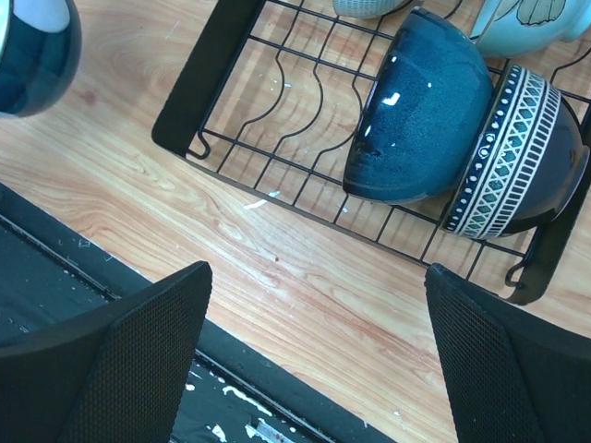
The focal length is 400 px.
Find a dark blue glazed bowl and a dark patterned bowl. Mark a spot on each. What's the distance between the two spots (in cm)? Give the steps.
Dark blue glazed bowl: pixel (429, 97), depth ≈ 20.0 cm
Dark patterned bowl: pixel (527, 163), depth ≈ 20.5 cm
Gap across the image ≈ 6.2 cm
Depth gap = 20.5 − 20.0 = 0.5 cm
Distance = √(gap across the image² + depth gap²) = √(6.2² + 0.5²) = 6.2 cm
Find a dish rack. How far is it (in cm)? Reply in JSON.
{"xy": [261, 113], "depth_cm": 35.5}
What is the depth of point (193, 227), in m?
0.350
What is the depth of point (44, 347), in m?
0.069
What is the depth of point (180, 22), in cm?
38.2
